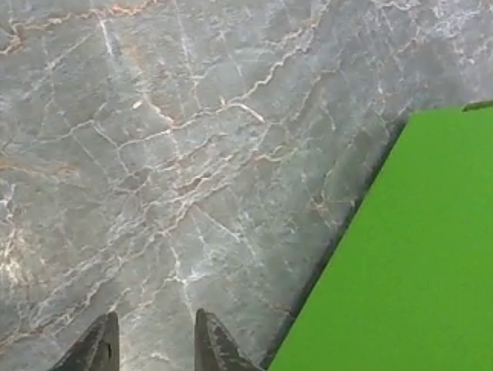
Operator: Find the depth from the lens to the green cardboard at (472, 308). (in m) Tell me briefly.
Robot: The scene depth at the green cardboard is 0.151 meters.
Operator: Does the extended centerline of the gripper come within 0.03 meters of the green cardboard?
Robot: Nope
